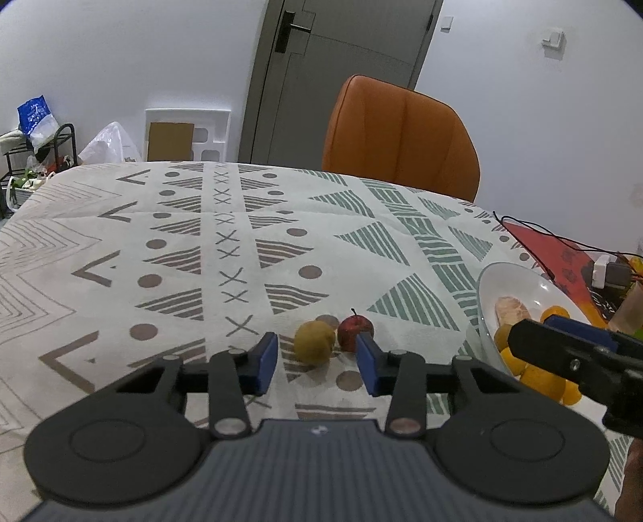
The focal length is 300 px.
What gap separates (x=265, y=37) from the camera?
1.118 m

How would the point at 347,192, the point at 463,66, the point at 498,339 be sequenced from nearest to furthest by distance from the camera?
the point at 498,339 < the point at 347,192 < the point at 463,66

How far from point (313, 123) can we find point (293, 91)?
0.214 meters

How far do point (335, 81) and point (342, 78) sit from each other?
0.040m

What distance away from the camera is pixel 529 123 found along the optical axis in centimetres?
78.5

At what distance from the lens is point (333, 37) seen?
46.52 inches

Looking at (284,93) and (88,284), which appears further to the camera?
(284,93)

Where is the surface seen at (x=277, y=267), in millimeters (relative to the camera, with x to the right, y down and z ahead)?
(-33, 0, 236)

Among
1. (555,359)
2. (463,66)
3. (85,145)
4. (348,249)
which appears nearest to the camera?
(555,359)

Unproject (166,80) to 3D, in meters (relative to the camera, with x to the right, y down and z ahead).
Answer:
(-0.764, -0.940, 1.134)

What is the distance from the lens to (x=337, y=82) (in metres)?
1.355

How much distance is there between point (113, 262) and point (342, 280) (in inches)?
7.40

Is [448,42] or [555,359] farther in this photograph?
[448,42]

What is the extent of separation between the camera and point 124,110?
115.2cm

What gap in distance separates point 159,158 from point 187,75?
45.9 cm

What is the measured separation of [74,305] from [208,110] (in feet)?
4.766

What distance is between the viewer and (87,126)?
1122 mm

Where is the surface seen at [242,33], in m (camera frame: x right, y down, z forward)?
(-0.367, -1.139, 1.080)

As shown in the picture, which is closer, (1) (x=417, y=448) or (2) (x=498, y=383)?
(1) (x=417, y=448)

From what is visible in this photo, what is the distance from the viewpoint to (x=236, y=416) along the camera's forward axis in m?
0.063

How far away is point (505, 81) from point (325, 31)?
0.891 meters

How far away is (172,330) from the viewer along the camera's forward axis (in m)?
0.168

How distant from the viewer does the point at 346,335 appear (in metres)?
0.192
